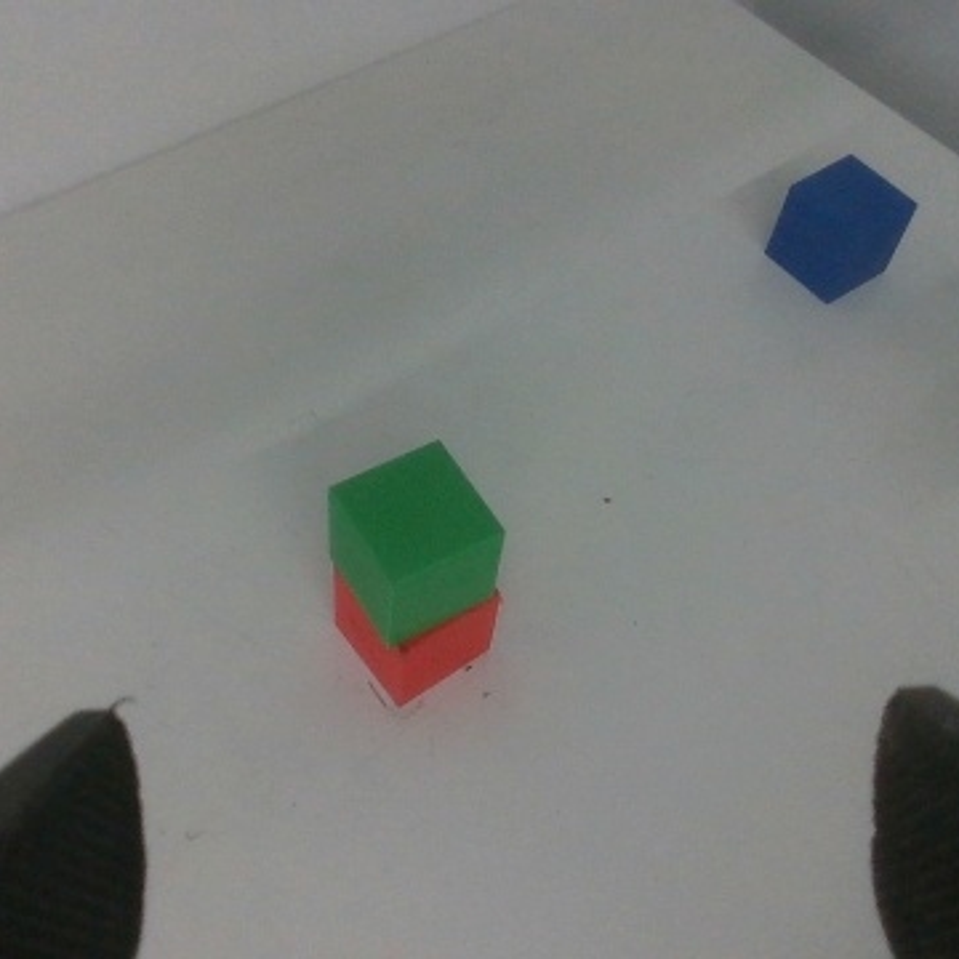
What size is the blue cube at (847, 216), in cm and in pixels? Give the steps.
True size ≈ 6.8 cm
Edges: (798, 276), (881, 176)
Size in the image = √((881 - 798)² + (276 - 176)²) = 130 px
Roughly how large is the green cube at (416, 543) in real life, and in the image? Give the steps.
True size ≈ 6.9 cm
Edges: (378, 466), (453, 617)
Size in the image = √((453 - 378)² + (617 - 466)²) = 169 px
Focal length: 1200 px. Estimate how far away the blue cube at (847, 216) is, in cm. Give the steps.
Distance from the camera = focal length · true size / size in the image = 1200 · 6.8 / 130 = 62.8 cm
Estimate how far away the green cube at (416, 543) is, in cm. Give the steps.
Distance from the camera = focal length · true size / size in the image = 1200 · 6.9 / 169 = 49.0 cm
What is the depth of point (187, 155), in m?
0.74
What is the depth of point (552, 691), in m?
0.54
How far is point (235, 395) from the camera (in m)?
0.63
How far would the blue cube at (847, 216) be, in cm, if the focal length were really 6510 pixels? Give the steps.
Distance from the camera = focal length · true size / size in the image = 6510 · 6.8 / 130 = 340.5 cm
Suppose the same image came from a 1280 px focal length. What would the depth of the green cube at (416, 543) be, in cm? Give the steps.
Distance from the camera = focal length · true size / size in the image = 1280 · 6.9 / 169 = 52.3 cm
